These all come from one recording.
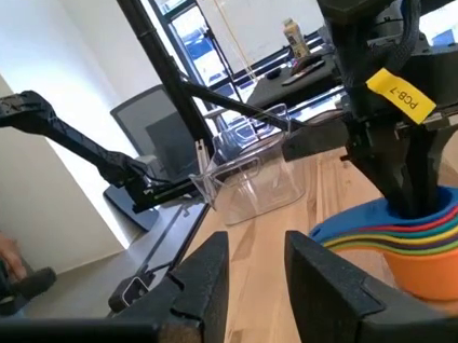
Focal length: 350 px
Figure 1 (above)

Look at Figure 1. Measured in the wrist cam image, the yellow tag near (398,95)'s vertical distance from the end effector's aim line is 1.2 in up.
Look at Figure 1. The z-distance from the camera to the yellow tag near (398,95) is 9.4 in.
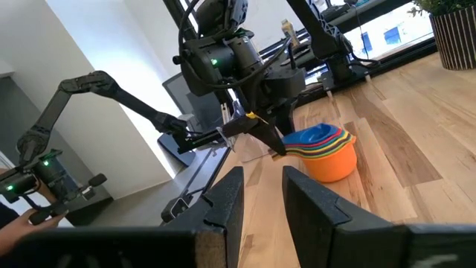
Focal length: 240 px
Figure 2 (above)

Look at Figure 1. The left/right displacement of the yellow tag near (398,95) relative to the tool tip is 4.1 in right.
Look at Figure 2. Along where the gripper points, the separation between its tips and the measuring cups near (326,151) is 8.6 in.
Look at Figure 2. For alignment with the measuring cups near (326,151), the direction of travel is right.
